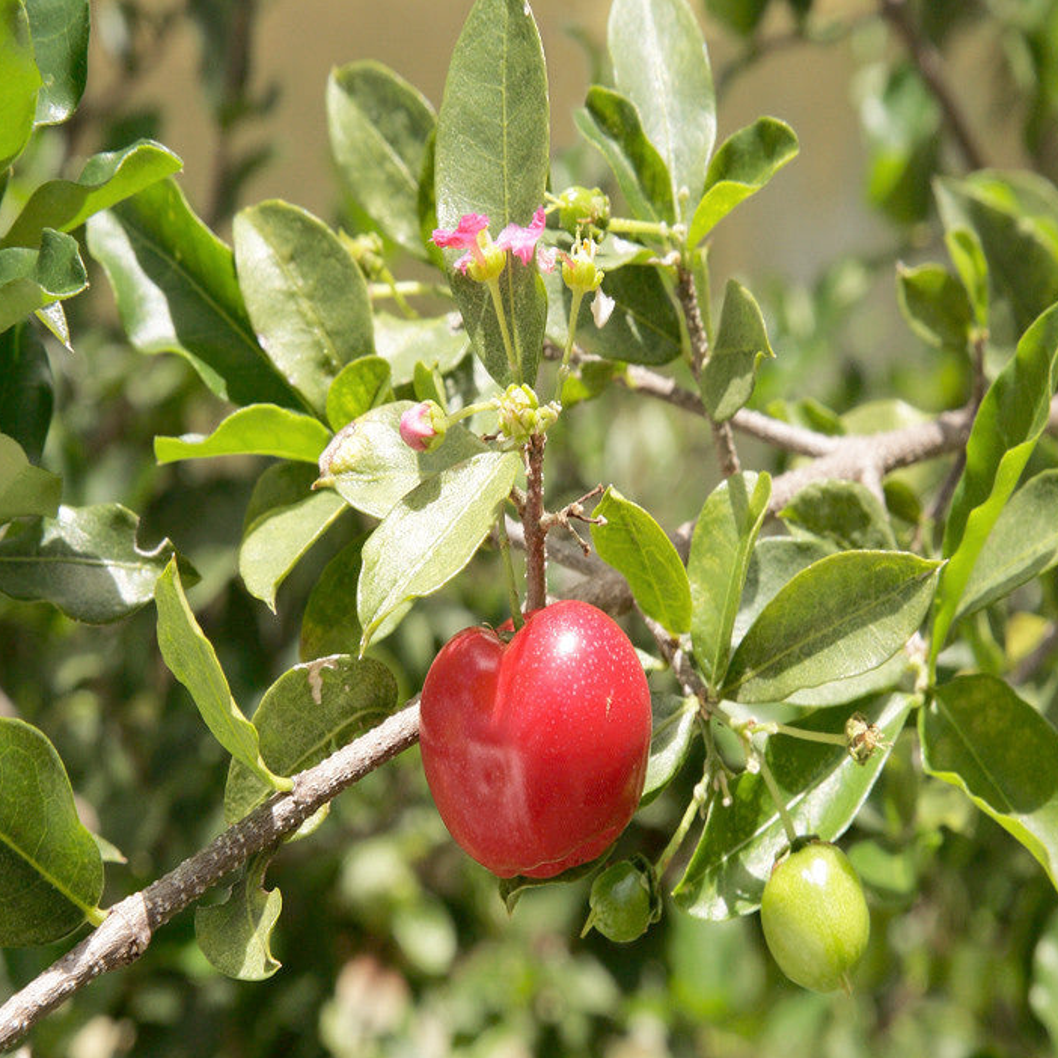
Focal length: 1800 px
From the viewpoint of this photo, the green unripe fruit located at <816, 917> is 0.150 m away.
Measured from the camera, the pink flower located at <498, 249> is 0.143 m away.
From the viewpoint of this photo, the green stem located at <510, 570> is 0.149 m away.
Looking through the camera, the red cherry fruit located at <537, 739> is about 0.143 m away.
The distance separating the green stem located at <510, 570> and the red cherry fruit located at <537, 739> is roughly 0.015 m.
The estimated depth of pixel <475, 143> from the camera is 0.155 m.
